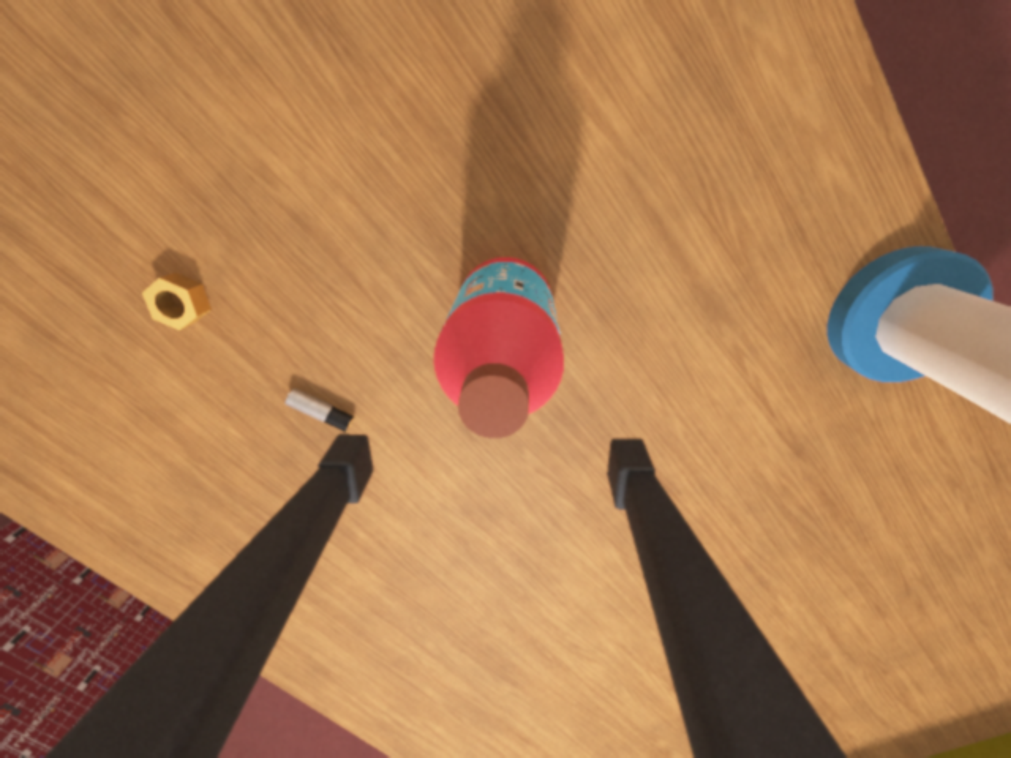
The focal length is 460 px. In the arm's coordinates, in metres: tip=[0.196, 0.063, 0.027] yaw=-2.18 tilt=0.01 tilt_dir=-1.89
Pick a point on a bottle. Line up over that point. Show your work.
Bottle: at (499, 348)
Where the gripper would land: (501, 346)
Error right in the picture: about -0.001 m
Error up in the picture: about -0.001 m
Picture right, in the arm's axes = (cos(yaw), sin(yaw)) = (cos(-2.18), sin(-2.18)) = (-0.572, -0.820)
Picture up, in the arm's axes = (-sin(yaw), cos(yaw)) = (0.820, -0.572)
Move = error right * picture right + error up * picture up = -0.001 * (-0.572, -0.820) + (-0.001) * (0.820, -0.572) = (0.000, 0.001) m
Goal = tip + move = (0.196, 0.063) + (0.000, 0.001) = (0.196, 0.064) m
Distance to move = sqrt(0.000^2 + 0.001^2) = 0.001 m
Lined up before the move (within 0.02 m)? 0.001 < 0.02, so yes
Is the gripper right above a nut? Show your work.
Nut: at (169, 308)
Where the gripper would land: (501, 346)
Error right in the picture: about -0.240 m
Error up in the picture: about -0.019 m (as if seen from straight overhead; perspective puts the point's pixel above the landing spot)
Picture right, in the arm's axes = (cos(yaw), sin(yaw)) = (cos(-2.18), sin(-2.18)) = (-0.572, -0.820)
Picture up, in the arm's axes = (-sin(yaw), cos(yaw)) = (0.820, -0.572)
Move = error right * picture right + error up * picture up = -0.240 * (-0.572, -0.820) + (-0.019) * (0.820, -0.572) = (0.122, 0.208) m
Goal = tip + move = (0.196, 0.063) + (0.122, 0.208) = (0.318, 0.271) m
Distance to move = sqrt(0.122^2 + 0.208^2) = 0.241 m
Lined up (within 0.02 m)? 0.241 >= 0.02, so no
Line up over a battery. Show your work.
Battery: at (319, 409)
Where the gripper would land: (501, 346)
Error right in the picture: about -0.145 m
Error up in the picture: about -0.098 m
Picture right, in the arm's axes = (cos(yaw), sin(yaw)) = (cos(-2.18), sin(-2.18)) = (-0.572, -0.820)
Picture up, in the arm's axes = (-sin(yaw), cos(yaw)) = (0.820, -0.572)
Move = error right * picture right + error up * picture up = -0.145 * (-0.572, -0.820) + (-0.098) * (0.820, -0.572) = (0.003, 0.175) m
Goal = tip + move = (0.196, 0.063) + (0.003, 0.175) = (0.199, 0.238) m
Distance to move = sqrt(0.003^2 + 0.175^2) = 0.175 m
Lined up before the move (within 0.02 m)? 0.175 >= 0.02, so no
